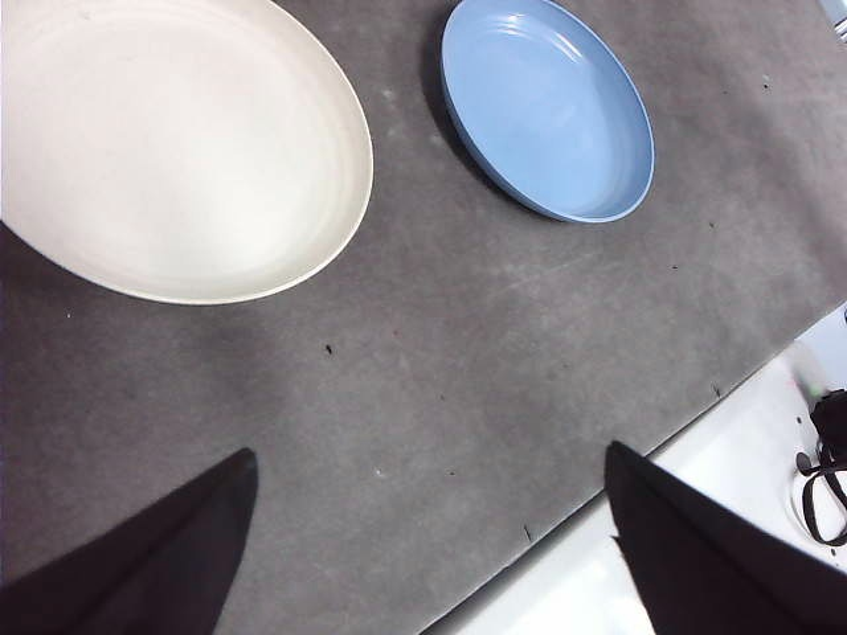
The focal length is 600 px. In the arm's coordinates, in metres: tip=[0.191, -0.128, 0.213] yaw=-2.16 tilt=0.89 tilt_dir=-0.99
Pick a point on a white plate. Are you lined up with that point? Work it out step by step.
White plate: at (189, 155)
Where the gripper would land if lowered vertically: (256, 544)
Gap right in the image ≈ -0.062 m
Gap up in the image ≈ 0.194 m
Image right, in the arm's axes = (cos(yaw), sin(yaw)) = (cos(-2.16), sin(-2.16)) = (-0.556, -0.831)
Image up, in the arm's axes = (-sin(yaw), cos(yaw)) = (0.831, -0.556)
Move = gap right * image right + gap up * image up = -0.062 * (-0.556, -0.831) + 0.194 * (0.831, -0.556) = (0.196, -0.056) m
New position = tip + move = (0.191, -0.128) + (0.196, -0.056) = (0.387, -0.184) m
Distance to move = sqrt(0.196^2 + (-0.056)^2) = 0.204 m
Lined up (within 0.02 m)? 0.204 >= 0.02, so no
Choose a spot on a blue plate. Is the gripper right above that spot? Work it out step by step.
Blue plate: at (548, 113)
Where the gripper would land if lowered vertically: (256, 544)
Gap right in the image ≈ 0.186 m
Gap up in the image ≈ 0.328 m
Image right, in the arm's axes = (cos(yaw), sin(yaw)) = (cos(-2.16), sin(-2.16)) = (-0.556, -0.831)
Image up, in the arm's axes = (-sin(yaw), cos(yaw)) = (0.831, -0.556)
Move = gap right * image right + gap up * image up = 0.186 * (-0.556, -0.831) + 0.328 * (0.831, -0.556) = (0.169, -0.337) m
New position = tip + move = (0.191, -0.128) + (0.169, -0.337) = (0.360, -0.465) m
Distance to move = sqrt(0.169^2 + (-0.337)^2) = 0.377 m
Lined up (within 0.02 m)? 0.377 >= 0.02, so no
